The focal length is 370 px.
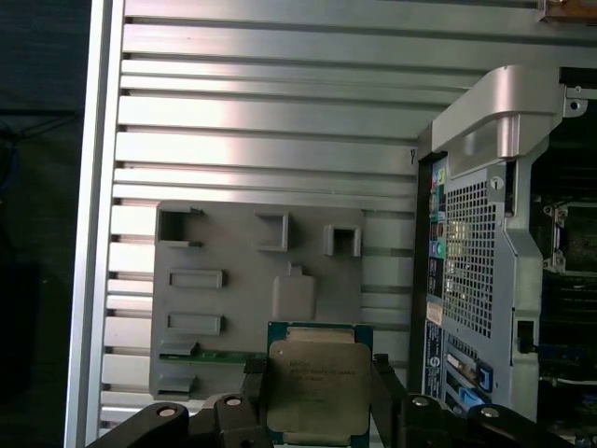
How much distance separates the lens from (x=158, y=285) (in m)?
0.387

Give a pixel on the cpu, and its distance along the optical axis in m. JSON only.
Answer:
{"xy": [319, 381], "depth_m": 0.151}

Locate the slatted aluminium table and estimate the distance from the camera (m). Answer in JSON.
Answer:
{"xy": [279, 121], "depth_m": 0.399}

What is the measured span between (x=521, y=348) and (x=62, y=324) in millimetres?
1404

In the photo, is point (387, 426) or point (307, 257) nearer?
point (387, 426)

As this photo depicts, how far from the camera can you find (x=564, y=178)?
372 millimetres

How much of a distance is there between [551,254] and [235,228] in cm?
32.4

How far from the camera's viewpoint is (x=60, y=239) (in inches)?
49.54

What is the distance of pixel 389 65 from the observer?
40.0cm

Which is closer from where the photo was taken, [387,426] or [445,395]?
[387,426]

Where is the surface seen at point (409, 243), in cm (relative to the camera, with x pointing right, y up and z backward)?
(12.0, -1.6, -39.5)

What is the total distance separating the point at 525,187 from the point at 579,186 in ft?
0.628

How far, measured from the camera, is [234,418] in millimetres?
100

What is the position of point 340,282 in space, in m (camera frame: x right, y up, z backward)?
(0.046, -0.057, -0.388)

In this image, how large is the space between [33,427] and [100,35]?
1391 millimetres

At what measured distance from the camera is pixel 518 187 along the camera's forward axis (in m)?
0.239

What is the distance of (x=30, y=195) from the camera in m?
1.266

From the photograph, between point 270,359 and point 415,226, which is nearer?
point 270,359

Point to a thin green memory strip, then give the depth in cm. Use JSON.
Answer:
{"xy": [218, 356], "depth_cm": 37.2}

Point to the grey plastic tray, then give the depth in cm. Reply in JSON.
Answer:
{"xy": [233, 280], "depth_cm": 38.8}

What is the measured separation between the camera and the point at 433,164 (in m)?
0.376
